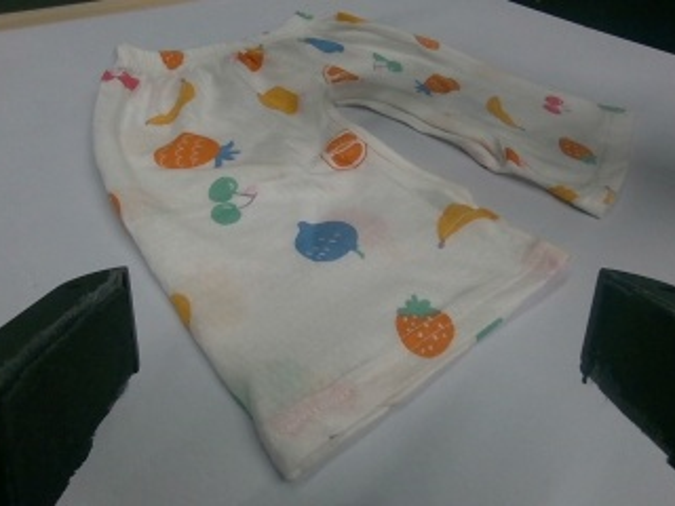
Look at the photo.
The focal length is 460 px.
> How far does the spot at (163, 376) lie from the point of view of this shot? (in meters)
The spot at (163, 376) sits about 0.154 meters away.
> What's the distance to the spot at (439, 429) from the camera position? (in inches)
Its depth is about 6.1 inches.
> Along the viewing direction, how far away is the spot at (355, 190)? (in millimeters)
I'd estimate 236 millimeters.
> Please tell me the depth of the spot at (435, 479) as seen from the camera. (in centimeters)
That's 14.4 centimeters.
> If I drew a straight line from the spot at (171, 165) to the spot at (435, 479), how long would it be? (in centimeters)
approx 18.7 centimeters
